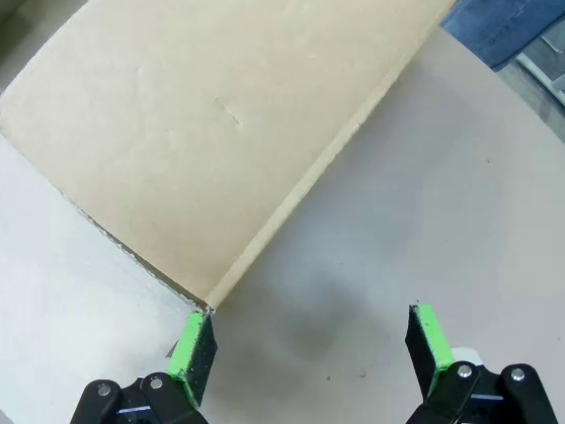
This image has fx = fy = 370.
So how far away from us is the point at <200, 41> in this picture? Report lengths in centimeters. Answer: Around 13.2 centimeters.
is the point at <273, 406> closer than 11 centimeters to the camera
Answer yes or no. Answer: no
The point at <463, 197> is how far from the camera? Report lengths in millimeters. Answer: Depth: 277 millimeters.
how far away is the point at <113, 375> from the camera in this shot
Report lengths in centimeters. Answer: I'd say 14.3 centimeters.
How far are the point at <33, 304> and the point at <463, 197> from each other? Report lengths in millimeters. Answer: approx 304 millimeters
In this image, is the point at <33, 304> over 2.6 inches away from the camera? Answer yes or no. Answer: yes
